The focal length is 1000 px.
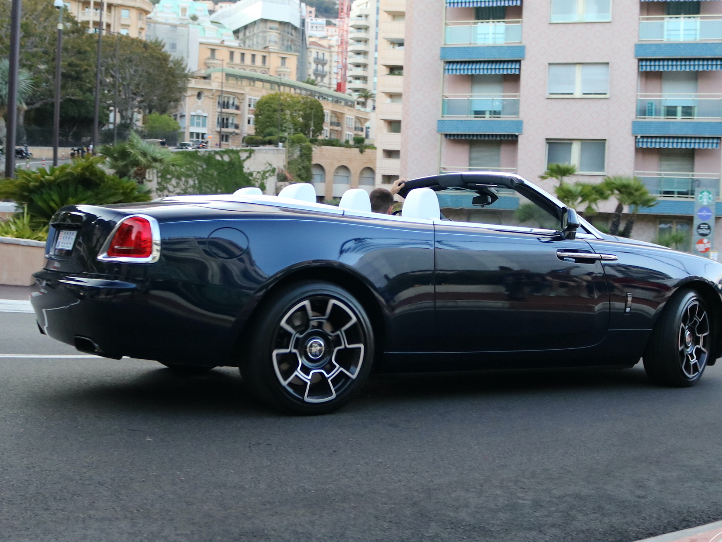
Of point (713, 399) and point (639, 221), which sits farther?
point (639, 221)

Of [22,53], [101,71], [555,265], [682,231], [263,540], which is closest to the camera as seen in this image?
[263,540]

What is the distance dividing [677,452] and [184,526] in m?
2.76

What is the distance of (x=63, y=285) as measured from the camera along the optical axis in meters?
5.07

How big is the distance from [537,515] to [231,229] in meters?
2.09

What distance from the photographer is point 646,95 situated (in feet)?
148

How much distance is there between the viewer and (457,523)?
3.76 metres

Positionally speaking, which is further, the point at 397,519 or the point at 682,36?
the point at 682,36

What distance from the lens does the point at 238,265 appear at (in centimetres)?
500

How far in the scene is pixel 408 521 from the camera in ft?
12.3

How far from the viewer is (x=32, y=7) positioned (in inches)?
2657

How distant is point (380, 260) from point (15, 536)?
2655 mm

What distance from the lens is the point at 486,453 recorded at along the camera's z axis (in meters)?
4.89

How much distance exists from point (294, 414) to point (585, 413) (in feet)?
6.02

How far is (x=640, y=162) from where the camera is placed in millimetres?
46189

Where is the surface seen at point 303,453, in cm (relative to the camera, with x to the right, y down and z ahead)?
(-26, 83, 462)

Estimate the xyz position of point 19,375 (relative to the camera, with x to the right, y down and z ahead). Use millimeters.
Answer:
(-2111, 643, 6174)

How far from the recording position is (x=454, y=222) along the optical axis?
5836mm

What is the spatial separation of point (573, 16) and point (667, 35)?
424 centimetres

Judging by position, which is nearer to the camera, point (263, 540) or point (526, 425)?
point (263, 540)

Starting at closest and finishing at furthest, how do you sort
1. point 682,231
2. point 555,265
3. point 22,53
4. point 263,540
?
point 263,540 < point 555,265 < point 682,231 < point 22,53

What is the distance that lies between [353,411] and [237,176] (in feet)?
114

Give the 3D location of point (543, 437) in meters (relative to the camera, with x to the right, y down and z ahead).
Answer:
(0.96, 0.87, 5.31)
